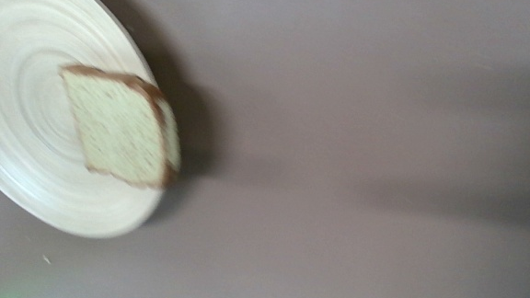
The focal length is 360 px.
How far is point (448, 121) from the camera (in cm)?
30.6
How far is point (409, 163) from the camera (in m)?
0.331
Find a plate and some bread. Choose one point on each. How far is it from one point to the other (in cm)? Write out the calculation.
Plate: pixel (56, 25), depth ≈ 35.8 cm
Bread: pixel (123, 115), depth ≈ 35.0 cm
Offset across the image ≈ 11.8 cm
Depth offset = 35.8 - 35.0 = 0.8 cm
Distance = √(offset across the image² + depth offset²) = √(11.8² + 0.8²) = 11.8 cm
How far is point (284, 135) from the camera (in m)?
0.353
